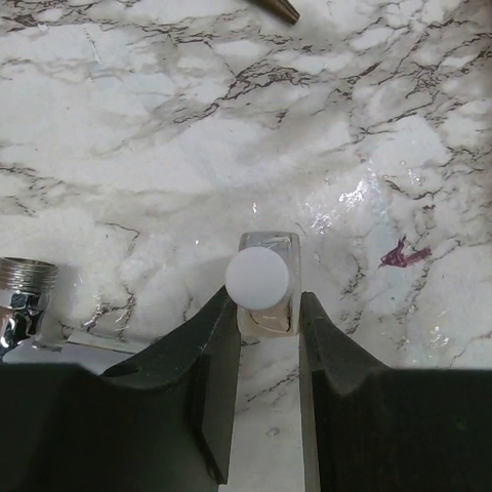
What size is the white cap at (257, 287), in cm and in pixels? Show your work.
Physical size ~ 1.5 cm
Endpoints: (257, 247), (257, 310)
Size in the image = 310 - 247 = 63 px
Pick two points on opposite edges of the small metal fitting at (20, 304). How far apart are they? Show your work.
Physical size ~ 3.1 cm
Endpoints: (13, 348), (28, 259)
Size in the image = sqrt((28 - 13)**2 + (348 - 259)**2) = 90 px
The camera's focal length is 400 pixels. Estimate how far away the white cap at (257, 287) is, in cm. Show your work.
Depth = focal length * physical size / size in the image = 400 * 1.5 / 63 = 9.5 cm
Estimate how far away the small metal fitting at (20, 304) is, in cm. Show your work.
Depth = focal length * physical size / size in the image = 400 * 3.1 / 90 = 13.8 cm
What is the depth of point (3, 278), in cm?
13.7
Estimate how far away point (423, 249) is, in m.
0.198
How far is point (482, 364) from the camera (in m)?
0.202
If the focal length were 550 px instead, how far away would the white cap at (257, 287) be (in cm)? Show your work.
Depth = focal length * physical size / size in the image = 550 * 1.5 / 63 = 13.1 cm
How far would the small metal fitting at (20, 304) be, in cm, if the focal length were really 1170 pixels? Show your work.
Depth = focal length * physical size / size in the image = 1170 * 3.1 / 90 = 40.3 cm
